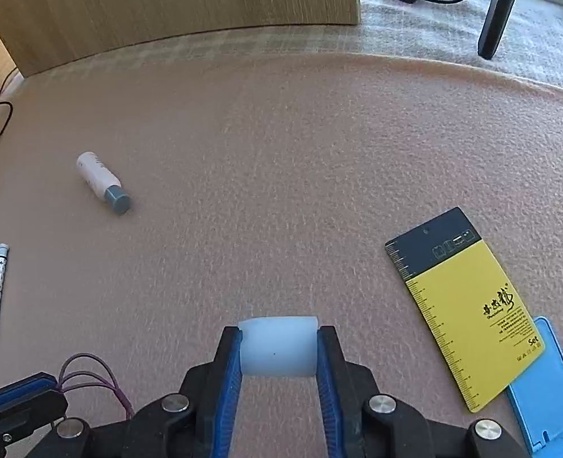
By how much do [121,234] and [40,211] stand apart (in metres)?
0.120

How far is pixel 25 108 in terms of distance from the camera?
0.386 m

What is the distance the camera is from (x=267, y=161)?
223 millimetres

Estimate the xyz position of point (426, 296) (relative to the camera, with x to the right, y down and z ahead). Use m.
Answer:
(0.072, 0.033, 0.162)

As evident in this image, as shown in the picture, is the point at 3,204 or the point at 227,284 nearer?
the point at 227,284

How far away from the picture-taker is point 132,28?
335 mm

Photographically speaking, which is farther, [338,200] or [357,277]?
[338,200]

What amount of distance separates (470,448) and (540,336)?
0.365ft

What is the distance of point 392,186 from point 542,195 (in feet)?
0.315

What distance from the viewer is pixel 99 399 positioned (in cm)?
18.0

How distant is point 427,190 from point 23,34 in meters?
0.575

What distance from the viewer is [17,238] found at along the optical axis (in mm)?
264

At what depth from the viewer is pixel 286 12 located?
0.281m

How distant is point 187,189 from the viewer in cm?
23.0

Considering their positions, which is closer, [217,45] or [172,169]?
[172,169]

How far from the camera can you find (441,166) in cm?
19.2

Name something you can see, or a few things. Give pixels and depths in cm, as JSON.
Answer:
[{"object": "yellow ruler card", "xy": [467, 304], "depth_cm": 15.3}, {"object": "small white cylinder", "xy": [278, 345], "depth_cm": 11.7}, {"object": "blue phone stand", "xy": [546, 392], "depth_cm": 12.1}]

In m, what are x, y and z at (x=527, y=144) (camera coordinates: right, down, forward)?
(0.160, -0.058, 0.184)
